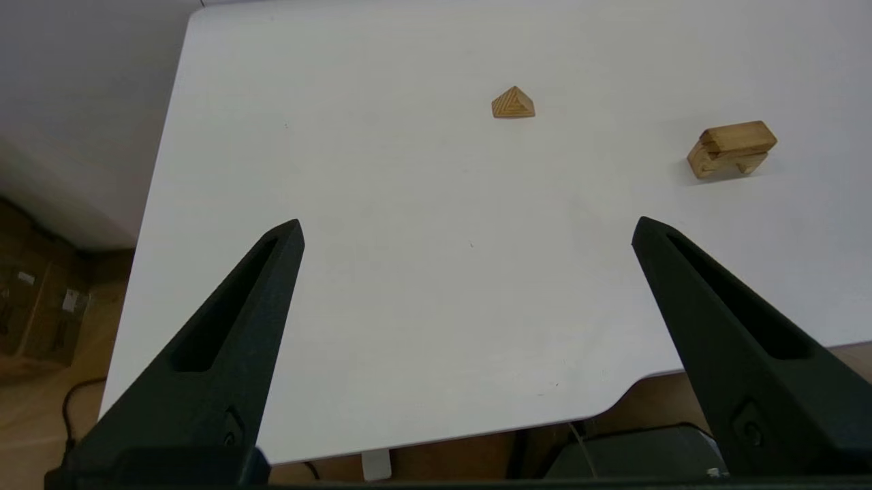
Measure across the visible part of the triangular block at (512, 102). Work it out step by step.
Physical span ≈ 4.6 cm
Edges: (492, 102), (533, 102)
Span in the image = 533 - 492 = 41 px
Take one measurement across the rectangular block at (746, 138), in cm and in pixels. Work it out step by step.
Physical span ≈ 6.5 cm
Edges: (704, 145), (772, 134)
Span in the image = √((772 - 704)² + (145 - 134)²) = 69 px
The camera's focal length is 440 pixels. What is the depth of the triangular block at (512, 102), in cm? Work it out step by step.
Depth = focal length · physical span / span in the image = 440 · 4.6 / 41 = 49.4 cm
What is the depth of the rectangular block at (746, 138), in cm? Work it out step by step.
Depth = focal length · physical span / span in the image = 440 · 6.5 / 69 = 41.4 cm
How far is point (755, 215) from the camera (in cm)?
43.1
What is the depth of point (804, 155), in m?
0.469
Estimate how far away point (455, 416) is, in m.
0.343
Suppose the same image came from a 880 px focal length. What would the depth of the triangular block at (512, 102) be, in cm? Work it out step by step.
Depth = focal length · physical span / span in the image = 880 · 4.6 / 41 = 98.7 cm
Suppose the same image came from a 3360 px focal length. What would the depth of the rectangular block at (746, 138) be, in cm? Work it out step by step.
Depth = focal length · physical span / span in the image = 3360 · 6.5 / 69 = 316.5 cm
